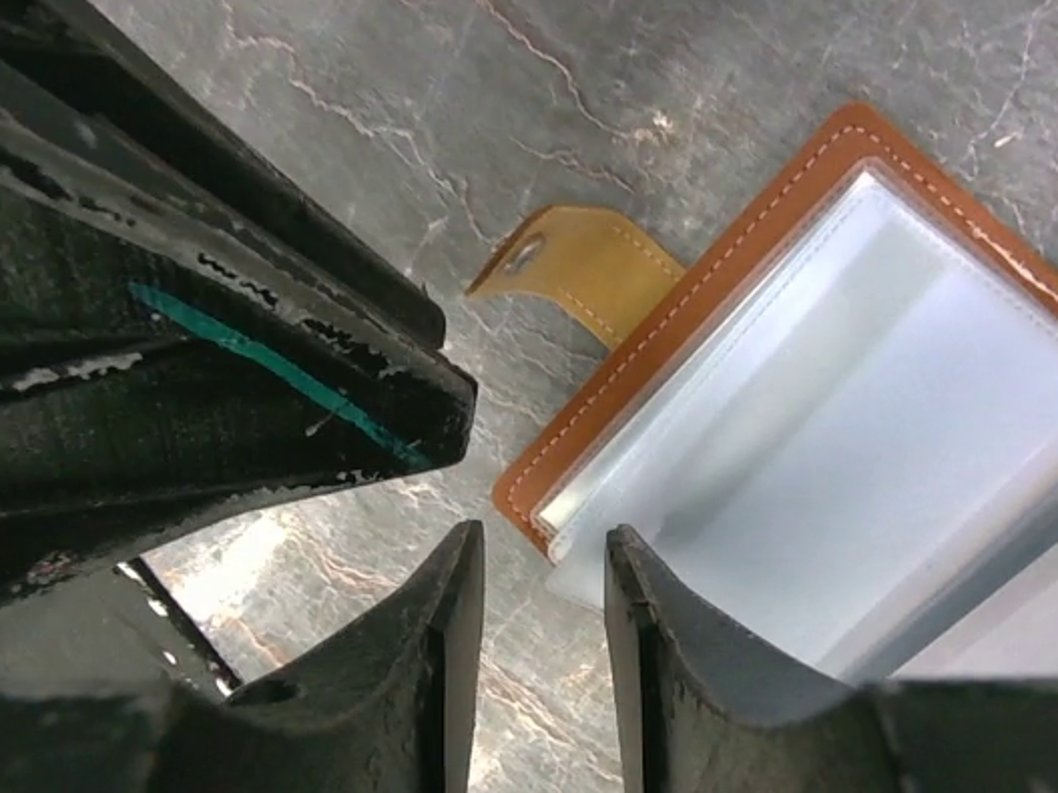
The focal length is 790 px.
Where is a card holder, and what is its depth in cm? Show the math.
Position in the image: (862, 410)
Edges: (665, 300), (982, 593)
Size in the image = √((982 - 665)² + (593 - 300)²) = 432 px
Physical size ≈ 7.9 cm
Depth = focal length · physical size / size in the image = 790 · 7.9 / 432 = 14.4 cm
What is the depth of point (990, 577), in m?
0.141
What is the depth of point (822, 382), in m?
0.142
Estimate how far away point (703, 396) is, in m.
0.148
